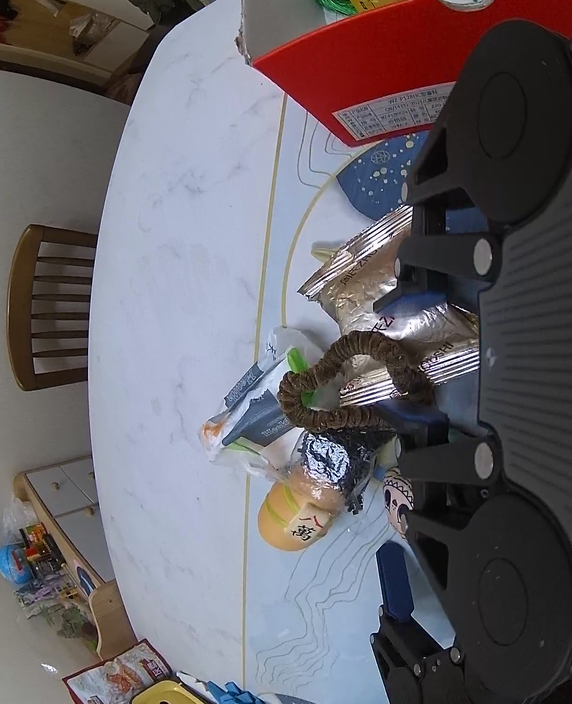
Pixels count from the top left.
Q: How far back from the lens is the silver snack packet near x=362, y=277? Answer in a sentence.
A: It's about 18.2 cm away.
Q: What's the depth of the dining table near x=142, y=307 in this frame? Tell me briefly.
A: 35.1 cm or so.
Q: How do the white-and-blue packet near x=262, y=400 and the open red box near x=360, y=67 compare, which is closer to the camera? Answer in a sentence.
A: It's the open red box.
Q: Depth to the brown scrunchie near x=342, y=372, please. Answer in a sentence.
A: It's 18.4 cm away.
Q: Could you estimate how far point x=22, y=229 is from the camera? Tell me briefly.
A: Estimated at 77.7 cm.
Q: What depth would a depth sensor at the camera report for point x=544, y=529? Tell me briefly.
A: Around 3.6 cm.
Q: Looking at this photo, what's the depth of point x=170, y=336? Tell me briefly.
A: Approximately 32.4 cm.
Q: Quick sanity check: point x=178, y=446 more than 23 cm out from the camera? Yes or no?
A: Yes.
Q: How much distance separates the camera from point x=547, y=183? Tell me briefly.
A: About 3.6 cm from the camera.
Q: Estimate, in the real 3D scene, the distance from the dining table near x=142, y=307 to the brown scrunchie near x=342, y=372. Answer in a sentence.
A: My estimate is 25.6 cm.
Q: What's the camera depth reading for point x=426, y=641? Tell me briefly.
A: Close to 12.5 cm.
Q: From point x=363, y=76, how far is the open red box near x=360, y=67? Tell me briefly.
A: Somewhere around 0.8 cm.
